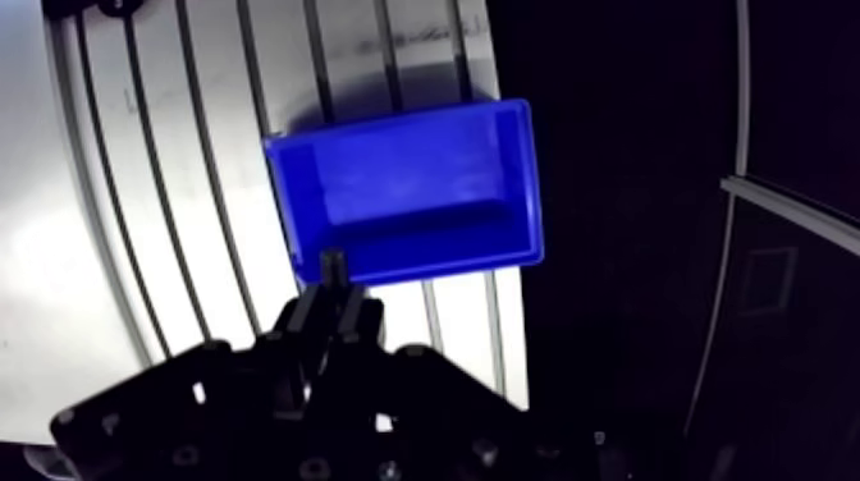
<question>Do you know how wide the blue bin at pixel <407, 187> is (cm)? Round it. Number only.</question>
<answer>10</answer>
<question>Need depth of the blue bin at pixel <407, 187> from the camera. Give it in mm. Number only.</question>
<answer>362</answer>
